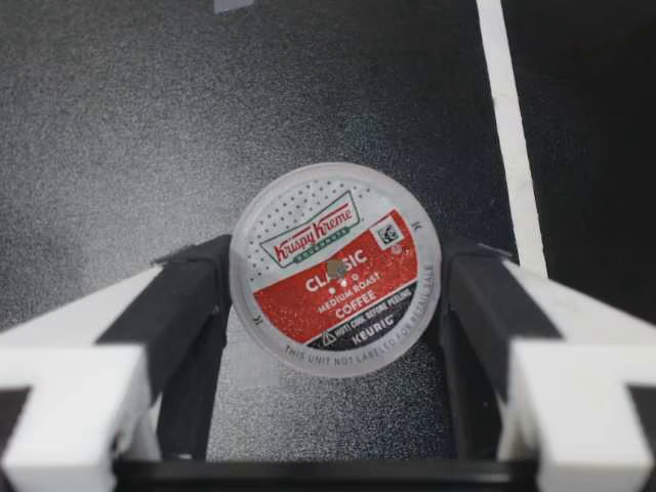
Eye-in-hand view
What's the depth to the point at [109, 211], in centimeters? 27.3cm.
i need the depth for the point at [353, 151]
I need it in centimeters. 25.2cm.
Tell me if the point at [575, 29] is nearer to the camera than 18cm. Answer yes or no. No.
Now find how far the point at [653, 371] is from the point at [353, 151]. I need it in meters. 0.196m.
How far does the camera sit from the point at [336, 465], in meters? 0.063m.
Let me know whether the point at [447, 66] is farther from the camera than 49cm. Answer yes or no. No.
